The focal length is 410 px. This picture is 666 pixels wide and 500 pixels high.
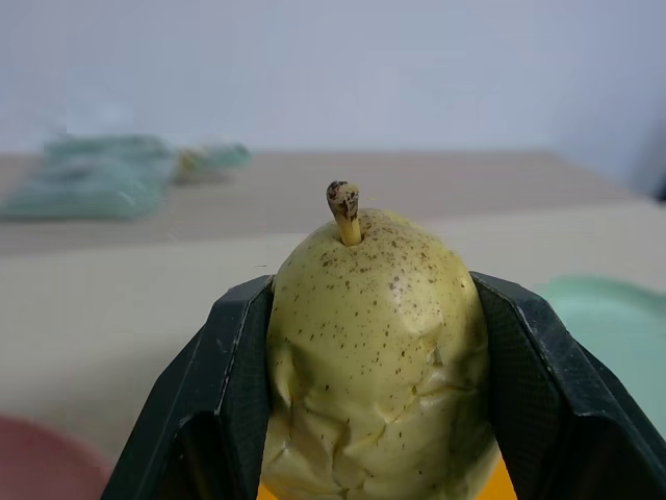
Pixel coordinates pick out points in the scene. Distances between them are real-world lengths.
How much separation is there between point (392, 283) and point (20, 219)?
1.154 feet

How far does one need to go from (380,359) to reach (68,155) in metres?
0.442

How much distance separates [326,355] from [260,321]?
0.017 m

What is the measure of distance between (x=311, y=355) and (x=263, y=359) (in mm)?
12

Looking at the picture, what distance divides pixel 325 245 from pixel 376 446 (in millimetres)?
39

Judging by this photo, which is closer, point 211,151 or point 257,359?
point 257,359

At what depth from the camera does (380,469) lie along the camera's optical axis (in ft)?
0.243

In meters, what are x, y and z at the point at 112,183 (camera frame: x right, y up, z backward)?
(-0.191, 0.059, -0.356)

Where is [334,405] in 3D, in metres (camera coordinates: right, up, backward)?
(0.000, -0.027, -0.073)

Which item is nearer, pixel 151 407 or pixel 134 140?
pixel 151 407

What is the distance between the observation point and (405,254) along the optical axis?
81mm

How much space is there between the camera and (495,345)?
80mm

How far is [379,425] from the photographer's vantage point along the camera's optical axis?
0.239ft

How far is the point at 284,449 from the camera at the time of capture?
79mm

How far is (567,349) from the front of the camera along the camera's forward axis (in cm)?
6.5

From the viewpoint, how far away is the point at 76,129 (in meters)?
0.403

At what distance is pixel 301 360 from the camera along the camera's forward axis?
0.076 meters

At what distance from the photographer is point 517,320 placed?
0.072 meters

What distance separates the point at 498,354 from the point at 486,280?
0.69 inches

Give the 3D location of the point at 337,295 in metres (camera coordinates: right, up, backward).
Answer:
(0.001, -0.008, -0.076)

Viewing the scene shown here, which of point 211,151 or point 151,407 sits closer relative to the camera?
point 151,407
